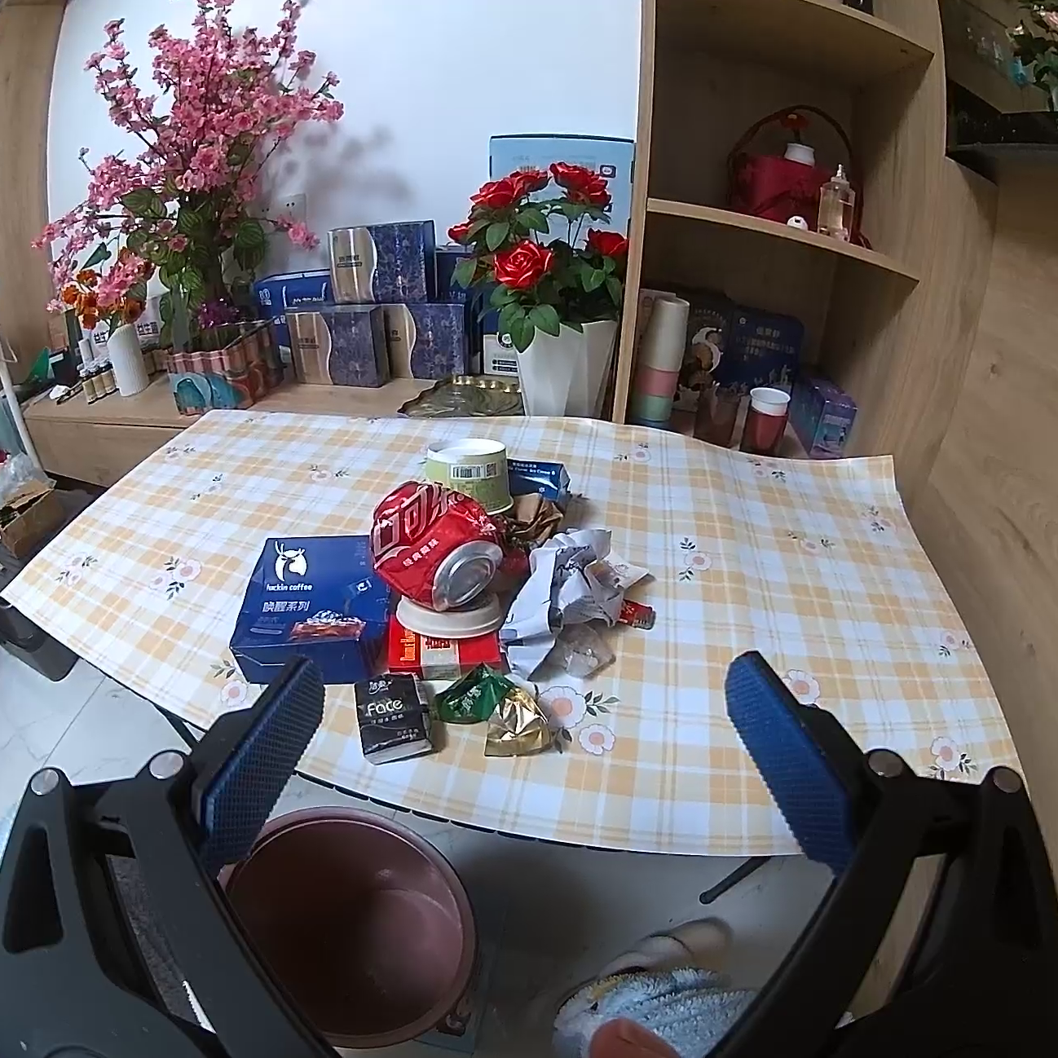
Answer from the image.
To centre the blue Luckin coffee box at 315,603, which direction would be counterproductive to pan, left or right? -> right
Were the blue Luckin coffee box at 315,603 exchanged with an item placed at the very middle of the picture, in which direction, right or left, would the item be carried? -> left
